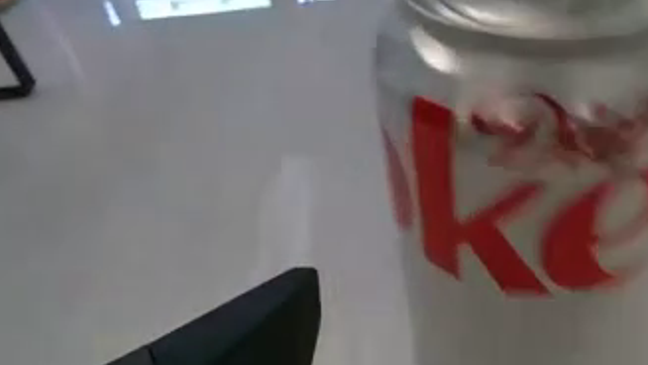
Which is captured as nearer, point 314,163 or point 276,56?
point 314,163

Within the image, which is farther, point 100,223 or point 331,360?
point 100,223

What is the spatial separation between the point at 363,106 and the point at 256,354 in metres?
0.23

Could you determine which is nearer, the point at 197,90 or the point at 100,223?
the point at 100,223

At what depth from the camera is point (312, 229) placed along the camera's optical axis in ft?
0.83

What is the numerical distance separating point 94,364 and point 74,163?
11.9 centimetres

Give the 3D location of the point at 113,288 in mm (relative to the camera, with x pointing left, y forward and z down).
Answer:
(74, 249, 38)

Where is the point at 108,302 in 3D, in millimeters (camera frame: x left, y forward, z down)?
(74, 244, 43)

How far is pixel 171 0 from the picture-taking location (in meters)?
0.44

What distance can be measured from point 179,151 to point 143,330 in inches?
3.95

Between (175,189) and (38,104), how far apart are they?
0.12m

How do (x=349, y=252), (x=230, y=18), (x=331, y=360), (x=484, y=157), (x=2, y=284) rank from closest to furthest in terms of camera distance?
(x=484, y=157), (x=331, y=360), (x=349, y=252), (x=2, y=284), (x=230, y=18)

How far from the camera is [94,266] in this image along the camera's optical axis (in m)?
0.26

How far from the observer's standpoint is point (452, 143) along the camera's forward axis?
11.5 centimetres

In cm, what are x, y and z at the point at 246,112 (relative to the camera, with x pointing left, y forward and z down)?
(3.5, 32.3, -3.4)

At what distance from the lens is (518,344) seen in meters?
0.14

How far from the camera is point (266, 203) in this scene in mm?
268

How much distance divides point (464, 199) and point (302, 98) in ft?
0.70

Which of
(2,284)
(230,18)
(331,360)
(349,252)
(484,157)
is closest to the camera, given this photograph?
(484,157)

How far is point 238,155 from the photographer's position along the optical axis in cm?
29.7

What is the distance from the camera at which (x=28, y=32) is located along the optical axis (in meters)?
0.44

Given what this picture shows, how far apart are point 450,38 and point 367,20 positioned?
0.884ft

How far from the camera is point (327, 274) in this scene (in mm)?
232
